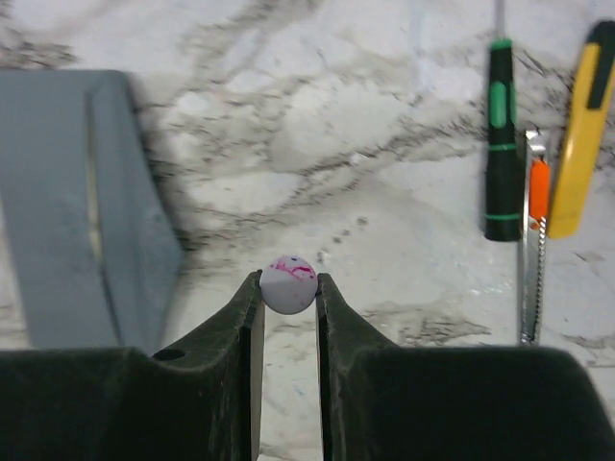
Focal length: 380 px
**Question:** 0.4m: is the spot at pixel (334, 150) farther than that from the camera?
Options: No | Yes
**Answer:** No

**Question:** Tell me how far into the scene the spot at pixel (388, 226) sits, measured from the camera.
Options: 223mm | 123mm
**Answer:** 223mm

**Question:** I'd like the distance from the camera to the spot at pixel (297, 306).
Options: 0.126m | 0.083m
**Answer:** 0.126m

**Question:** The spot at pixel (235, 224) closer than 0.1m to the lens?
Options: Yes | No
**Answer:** No

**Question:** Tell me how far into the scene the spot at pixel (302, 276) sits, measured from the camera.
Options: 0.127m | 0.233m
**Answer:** 0.127m

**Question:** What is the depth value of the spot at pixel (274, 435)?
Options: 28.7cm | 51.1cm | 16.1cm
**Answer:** 28.7cm

